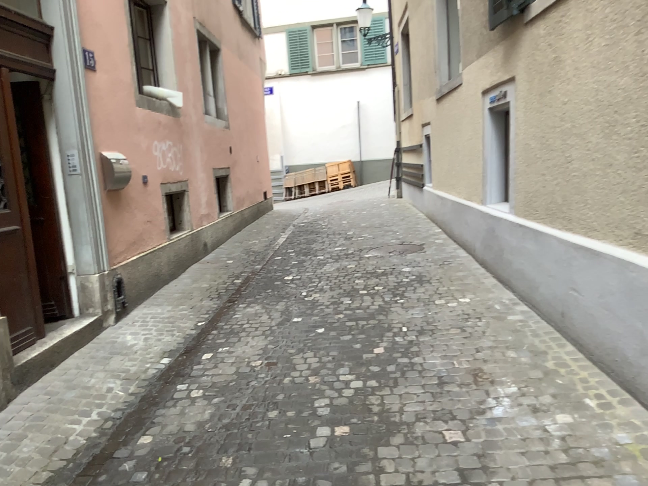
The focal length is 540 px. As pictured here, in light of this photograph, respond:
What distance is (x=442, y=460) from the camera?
8.01 feet

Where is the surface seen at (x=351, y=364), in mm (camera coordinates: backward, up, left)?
(-3576, -809, -222)

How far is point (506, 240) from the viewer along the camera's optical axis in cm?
474

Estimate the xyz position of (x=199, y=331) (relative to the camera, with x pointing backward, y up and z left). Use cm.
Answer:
(-456, -75, 101)

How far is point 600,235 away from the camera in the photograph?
10.1 ft

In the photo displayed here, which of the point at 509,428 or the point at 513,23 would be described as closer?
the point at 509,428

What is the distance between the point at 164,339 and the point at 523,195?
3162 mm

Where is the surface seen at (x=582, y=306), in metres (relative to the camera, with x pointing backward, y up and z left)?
(-3.31, -0.39, -1.63)

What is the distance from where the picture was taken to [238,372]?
3.64 metres

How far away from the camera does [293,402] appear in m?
3.13

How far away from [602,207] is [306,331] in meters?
2.32

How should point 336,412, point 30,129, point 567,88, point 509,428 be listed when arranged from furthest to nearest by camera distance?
point 30,129 → point 567,88 → point 336,412 → point 509,428

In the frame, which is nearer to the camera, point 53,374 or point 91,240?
point 53,374

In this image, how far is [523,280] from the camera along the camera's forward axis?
14.3 feet

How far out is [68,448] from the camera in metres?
2.80

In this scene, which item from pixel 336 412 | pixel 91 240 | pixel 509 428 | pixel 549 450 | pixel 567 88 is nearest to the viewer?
pixel 549 450

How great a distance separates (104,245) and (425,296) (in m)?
2.86

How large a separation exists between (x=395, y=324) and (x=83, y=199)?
2738mm

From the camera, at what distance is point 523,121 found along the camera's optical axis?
428 centimetres

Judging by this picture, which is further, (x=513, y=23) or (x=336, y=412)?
(x=513, y=23)

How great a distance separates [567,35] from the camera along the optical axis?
340 cm

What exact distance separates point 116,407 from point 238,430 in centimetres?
86

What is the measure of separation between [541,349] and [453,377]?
714mm
